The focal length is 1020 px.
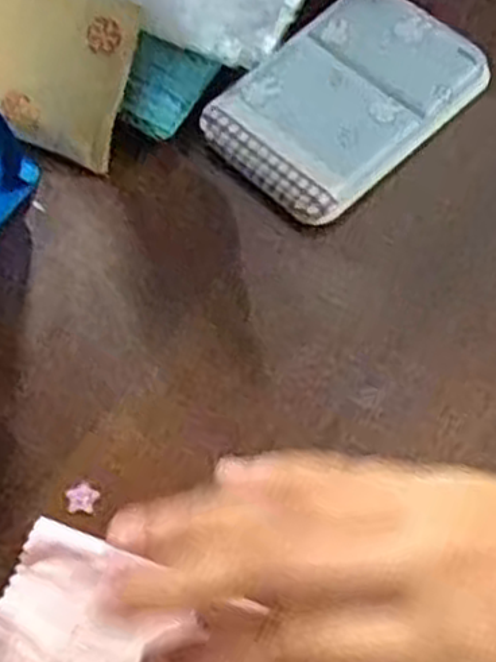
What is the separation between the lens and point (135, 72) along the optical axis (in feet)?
1.306

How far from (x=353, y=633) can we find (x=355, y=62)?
0.247 metres

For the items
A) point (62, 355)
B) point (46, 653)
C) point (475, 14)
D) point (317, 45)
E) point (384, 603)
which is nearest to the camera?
point (384, 603)

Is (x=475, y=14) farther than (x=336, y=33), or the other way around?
(x=475, y=14)

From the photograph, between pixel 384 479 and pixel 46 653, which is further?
pixel 46 653

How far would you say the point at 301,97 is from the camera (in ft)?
1.338

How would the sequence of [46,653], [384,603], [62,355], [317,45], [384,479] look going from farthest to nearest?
[317,45]
[62,355]
[46,653]
[384,479]
[384,603]

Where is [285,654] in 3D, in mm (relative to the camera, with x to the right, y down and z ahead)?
(9, 80, 247)

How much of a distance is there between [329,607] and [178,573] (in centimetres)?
4.1

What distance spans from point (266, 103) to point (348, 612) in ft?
0.738

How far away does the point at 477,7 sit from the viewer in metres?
0.505

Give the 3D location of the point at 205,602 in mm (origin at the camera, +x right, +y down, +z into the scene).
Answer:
(-11, 69, 257)

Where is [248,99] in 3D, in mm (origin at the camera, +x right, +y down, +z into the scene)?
(0, -91, 407)

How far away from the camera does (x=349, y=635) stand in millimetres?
247

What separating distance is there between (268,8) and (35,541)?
21.5 centimetres

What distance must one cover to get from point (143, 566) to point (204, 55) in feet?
0.681

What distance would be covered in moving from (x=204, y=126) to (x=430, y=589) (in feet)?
0.726

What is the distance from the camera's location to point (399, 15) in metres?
0.420

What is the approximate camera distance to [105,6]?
15.42 inches

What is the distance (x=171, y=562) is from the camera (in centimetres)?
26.4

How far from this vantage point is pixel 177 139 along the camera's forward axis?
406 millimetres

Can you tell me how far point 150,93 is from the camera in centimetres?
39.7

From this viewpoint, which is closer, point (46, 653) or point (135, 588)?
point (135, 588)
